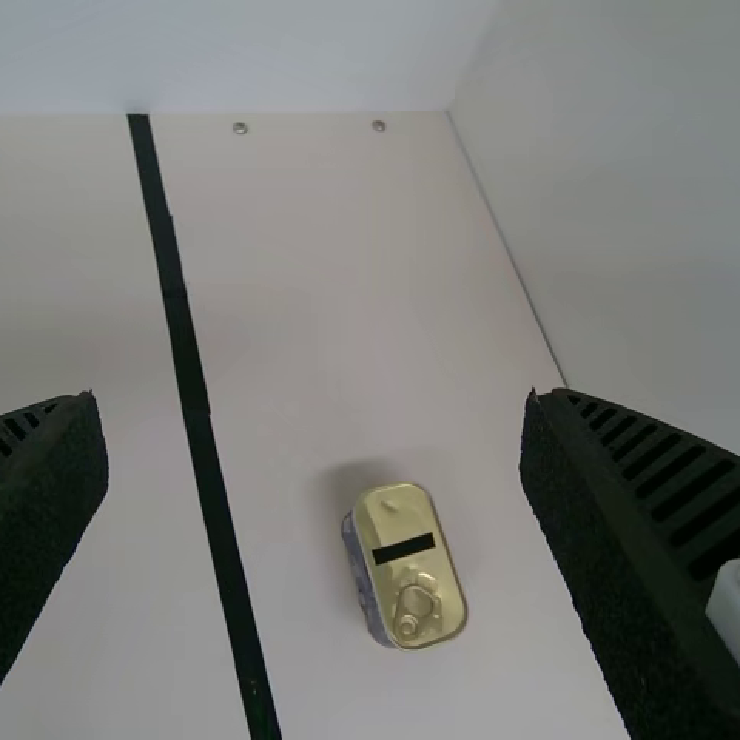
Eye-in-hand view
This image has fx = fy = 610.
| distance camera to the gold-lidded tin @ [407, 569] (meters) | 0.383 |
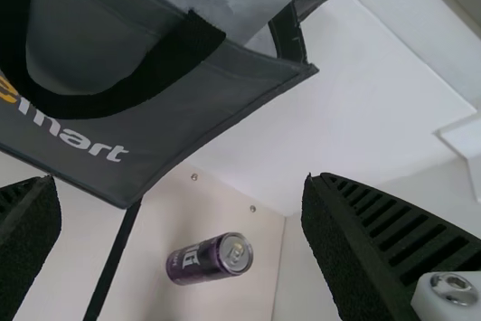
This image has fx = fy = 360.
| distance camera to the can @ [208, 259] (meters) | 0.468 |
